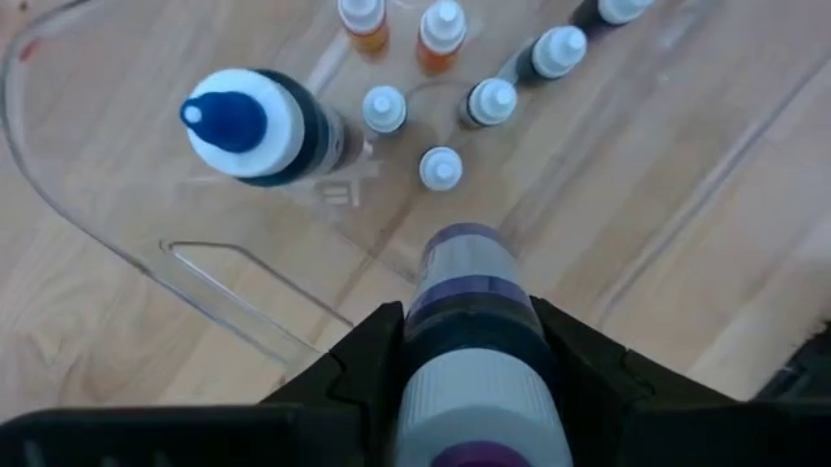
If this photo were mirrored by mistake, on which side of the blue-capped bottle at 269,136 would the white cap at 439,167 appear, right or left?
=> Left
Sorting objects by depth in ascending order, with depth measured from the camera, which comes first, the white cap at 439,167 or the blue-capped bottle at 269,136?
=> The blue-capped bottle
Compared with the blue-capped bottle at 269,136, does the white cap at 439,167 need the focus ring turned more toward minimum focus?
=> No
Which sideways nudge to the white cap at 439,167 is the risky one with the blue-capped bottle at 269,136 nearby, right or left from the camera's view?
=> Left
